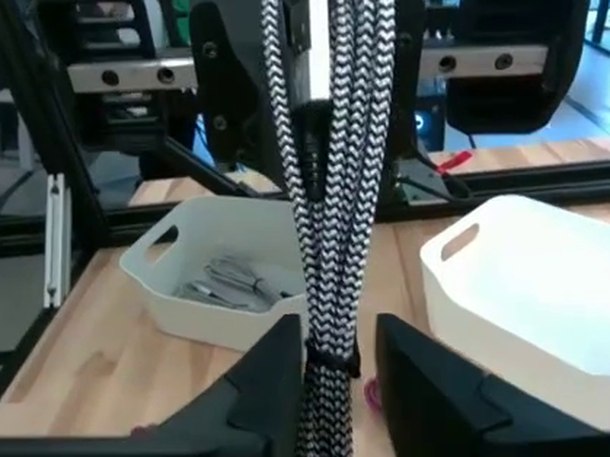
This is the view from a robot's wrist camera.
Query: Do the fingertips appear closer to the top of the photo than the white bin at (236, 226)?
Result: no
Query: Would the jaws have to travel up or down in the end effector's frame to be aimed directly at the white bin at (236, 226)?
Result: down
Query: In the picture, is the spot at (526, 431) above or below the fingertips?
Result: below
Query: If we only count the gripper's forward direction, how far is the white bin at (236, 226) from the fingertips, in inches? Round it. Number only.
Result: 16
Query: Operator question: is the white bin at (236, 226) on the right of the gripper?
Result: no
